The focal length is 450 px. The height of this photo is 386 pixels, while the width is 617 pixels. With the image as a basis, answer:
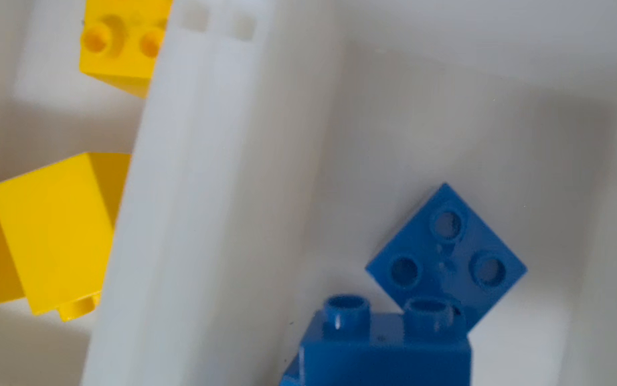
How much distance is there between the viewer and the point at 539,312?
14.7 cm

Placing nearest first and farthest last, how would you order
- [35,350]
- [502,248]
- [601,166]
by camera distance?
[502,248] < [601,166] < [35,350]

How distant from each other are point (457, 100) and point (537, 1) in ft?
0.191

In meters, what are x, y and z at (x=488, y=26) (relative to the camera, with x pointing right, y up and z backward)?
(0.049, 0.042, -0.115)

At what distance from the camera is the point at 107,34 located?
137 millimetres

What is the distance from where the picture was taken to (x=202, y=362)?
0.329 ft

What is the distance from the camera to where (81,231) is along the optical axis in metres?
0.149

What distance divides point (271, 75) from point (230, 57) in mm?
10

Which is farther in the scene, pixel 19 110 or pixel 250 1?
pixel 19 110

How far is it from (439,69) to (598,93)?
0.054 m

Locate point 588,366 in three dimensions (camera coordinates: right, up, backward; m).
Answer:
(0.088, -0.051, -0.128)

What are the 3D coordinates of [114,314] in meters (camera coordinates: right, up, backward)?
(-0.037, -0.023, -0.097)

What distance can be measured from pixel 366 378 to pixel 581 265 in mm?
106

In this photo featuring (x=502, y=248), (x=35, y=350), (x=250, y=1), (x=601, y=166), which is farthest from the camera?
(x=35, y=350)

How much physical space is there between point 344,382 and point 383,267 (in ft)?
0.141

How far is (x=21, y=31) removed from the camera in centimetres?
18.9

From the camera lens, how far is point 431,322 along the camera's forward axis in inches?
3.28

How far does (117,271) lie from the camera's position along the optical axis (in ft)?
0.319

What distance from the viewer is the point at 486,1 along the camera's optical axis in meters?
0.104

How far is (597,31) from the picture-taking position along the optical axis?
0.330 ft

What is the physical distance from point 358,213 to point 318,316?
2.80 inches

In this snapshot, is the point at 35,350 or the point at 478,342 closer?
the point at 478,342

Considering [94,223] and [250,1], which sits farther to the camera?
[94,223]
